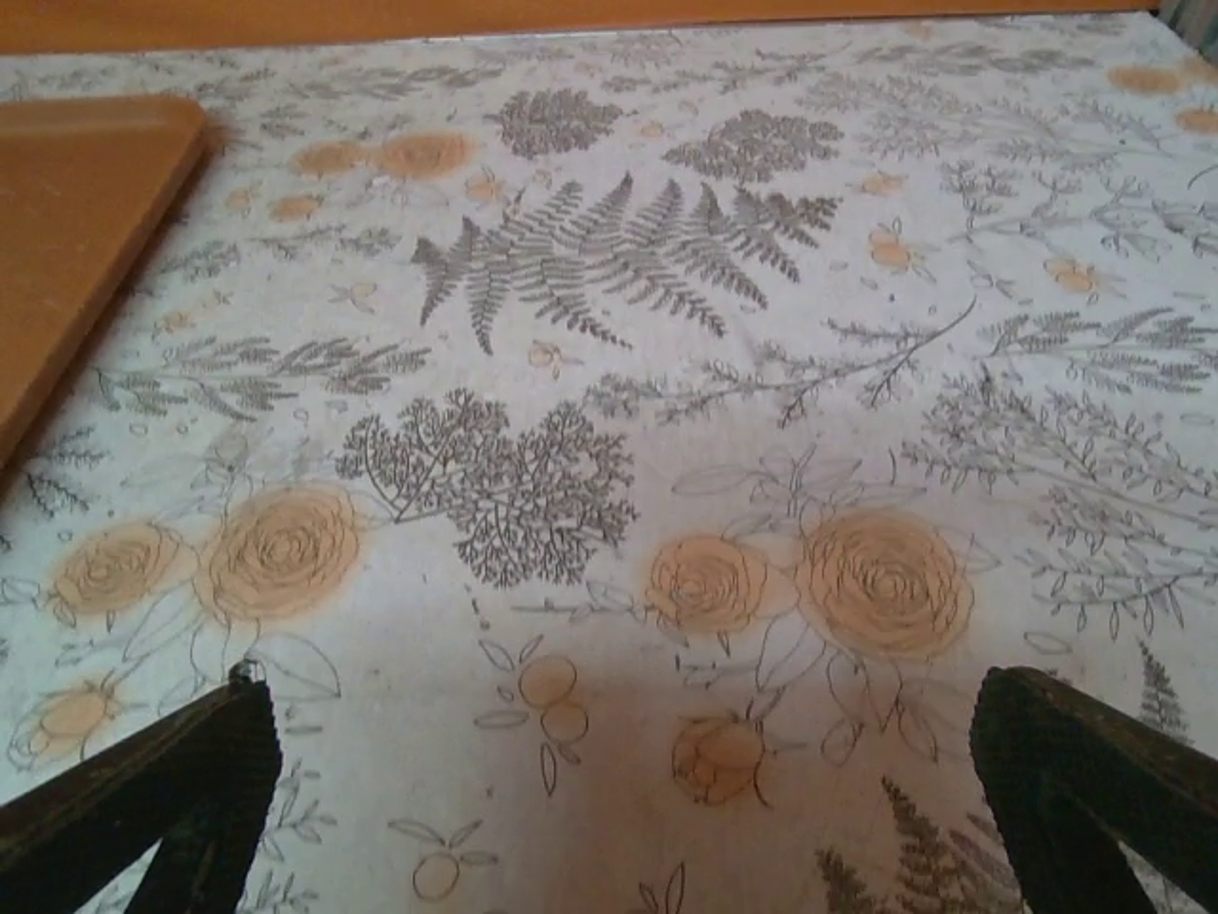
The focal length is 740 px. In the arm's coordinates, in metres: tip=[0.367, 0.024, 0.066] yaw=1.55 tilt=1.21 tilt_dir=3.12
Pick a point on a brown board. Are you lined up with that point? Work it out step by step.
Brown board: at (96, 170)
Where the gripper would land if lowered straight down: (635, 841)
Gap right in the picture ≈ -0.213 m
Gap up in the picture ≈ 0.253 m
Picture right, in the arm's axes = (cos(yaw), sin(yaw)) = (cos(1.55), sin(1.55)) = (0.021, 1.000)
Picture up, in the arm's axes = (-sin(yaw), cos(yaw)) = (-1.000, 0.021)
Move = gap right · picture right + gap up · picture up = -0.213 · (0.021, 1.000) + 0.253 · (-1.000, 0.021) = (-0.257, -0.208) m
New position = tip + move = (0.367, 0.024) + (-0.257, -0.208) = (0.110, -0.184) m
Length of the move = √((-0.257)² + (-0.208)²) = 0.331 m
Lined up (within 0.02 m)? 0.331 ≥ 0.02, so no
